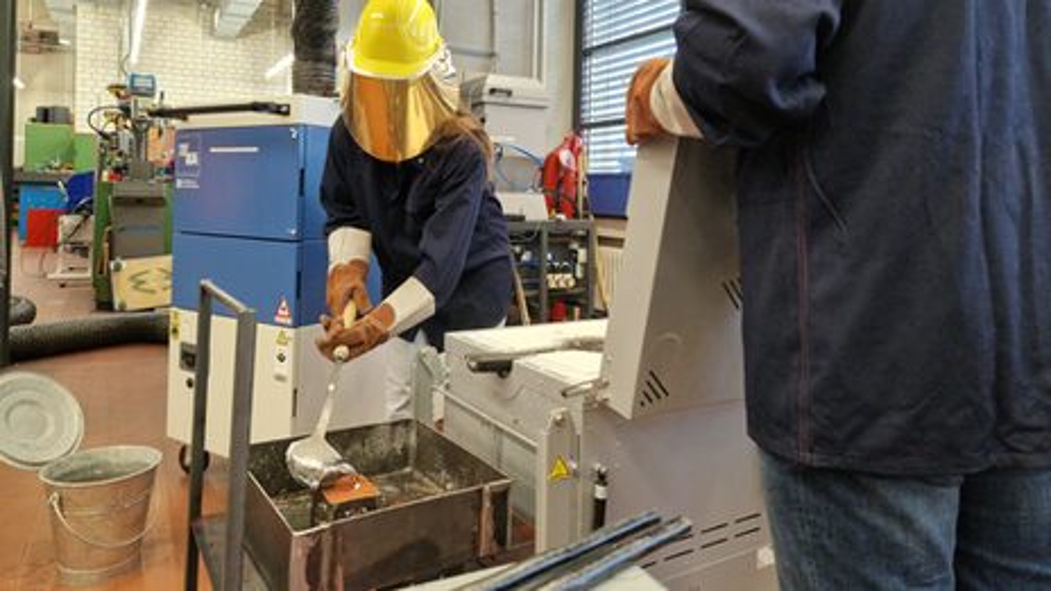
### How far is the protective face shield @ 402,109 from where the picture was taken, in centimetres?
230.5 cm

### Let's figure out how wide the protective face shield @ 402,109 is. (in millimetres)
265 mm

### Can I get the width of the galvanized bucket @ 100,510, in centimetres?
26.9 cm

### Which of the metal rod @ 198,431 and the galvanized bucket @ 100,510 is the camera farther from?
The galvanized bucket

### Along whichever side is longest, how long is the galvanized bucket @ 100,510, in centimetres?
38.4 cm

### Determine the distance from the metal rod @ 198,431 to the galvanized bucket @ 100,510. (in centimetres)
91.0 cm

